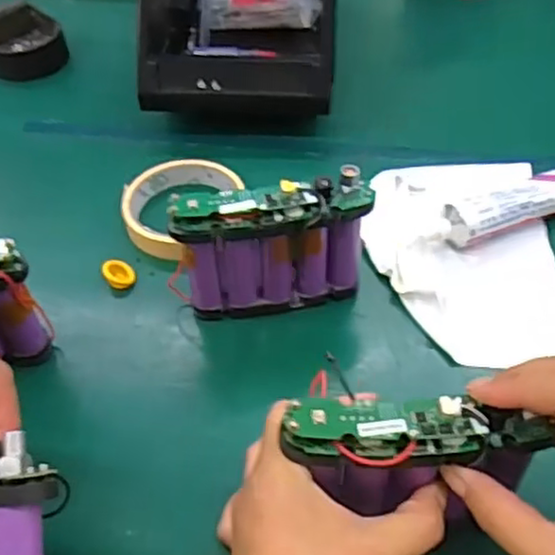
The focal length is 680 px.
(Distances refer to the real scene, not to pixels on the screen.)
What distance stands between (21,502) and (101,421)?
0.414 feet

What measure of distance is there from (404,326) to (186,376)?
141 mm

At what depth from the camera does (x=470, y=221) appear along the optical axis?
45.1 cm

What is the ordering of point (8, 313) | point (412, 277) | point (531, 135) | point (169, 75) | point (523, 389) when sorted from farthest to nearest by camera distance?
point (531, 135) > point (169, 75) > point (412, 277) > point (8, 313) > point (523, 389)

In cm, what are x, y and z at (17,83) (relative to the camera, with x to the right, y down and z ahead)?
(-24.6, -18.3, 63.9)

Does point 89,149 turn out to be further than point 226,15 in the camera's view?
No

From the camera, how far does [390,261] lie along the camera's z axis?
0.46m

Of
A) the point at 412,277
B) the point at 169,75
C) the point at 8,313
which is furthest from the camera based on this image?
the point at 169,75

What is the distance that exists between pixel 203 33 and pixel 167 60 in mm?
110

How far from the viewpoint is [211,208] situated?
37.7 cm

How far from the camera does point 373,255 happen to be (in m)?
0.46

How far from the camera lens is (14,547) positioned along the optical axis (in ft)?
0.88

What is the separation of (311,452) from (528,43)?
562 millimetres

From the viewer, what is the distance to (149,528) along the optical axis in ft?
1.18

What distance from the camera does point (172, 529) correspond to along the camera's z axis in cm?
36.0

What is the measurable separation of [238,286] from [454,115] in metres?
0.33

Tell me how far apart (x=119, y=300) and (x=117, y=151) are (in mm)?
160

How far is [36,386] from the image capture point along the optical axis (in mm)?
416

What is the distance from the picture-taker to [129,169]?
54.4 cm

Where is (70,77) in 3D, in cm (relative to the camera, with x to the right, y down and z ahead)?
(-19.7, -19.1, 64.4)

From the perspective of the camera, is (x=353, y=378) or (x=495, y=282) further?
(x=495, y=282)

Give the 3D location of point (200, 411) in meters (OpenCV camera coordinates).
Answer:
(-0.045, 0.079, 0.403)

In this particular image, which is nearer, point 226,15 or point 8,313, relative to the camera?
point 8,313
